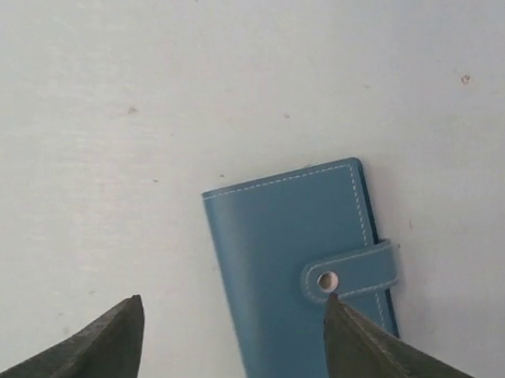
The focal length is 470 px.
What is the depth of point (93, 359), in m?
0.095
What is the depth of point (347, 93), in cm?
22.7
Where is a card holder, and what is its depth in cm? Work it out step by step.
Pixel: (302, 250)
Edge pixels: (227, 300), (394, 260)
Apparent span = √((394 - 227)² + (300 - 260)²) = 172 px
Physical span ≈ 8.0 cm
Depth = focal length × physical span / apparent span = 470 × 8.0 / 172 = 21.9 cm
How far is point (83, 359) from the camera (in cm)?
9.3
